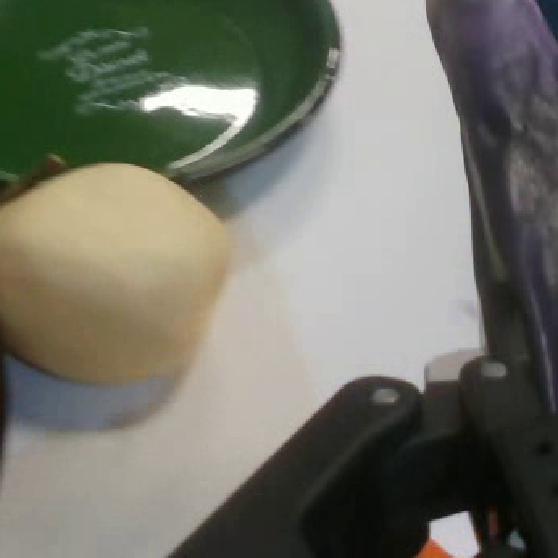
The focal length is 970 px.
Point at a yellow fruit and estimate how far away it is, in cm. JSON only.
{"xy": [99, 268], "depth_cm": 31.6}
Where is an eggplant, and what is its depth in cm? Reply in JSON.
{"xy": [545, 204], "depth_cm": 17.8}
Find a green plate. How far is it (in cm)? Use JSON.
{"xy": [86, 34], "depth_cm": 48.8}
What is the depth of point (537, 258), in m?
0.172
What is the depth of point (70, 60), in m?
0.473
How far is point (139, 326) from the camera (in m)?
0.322
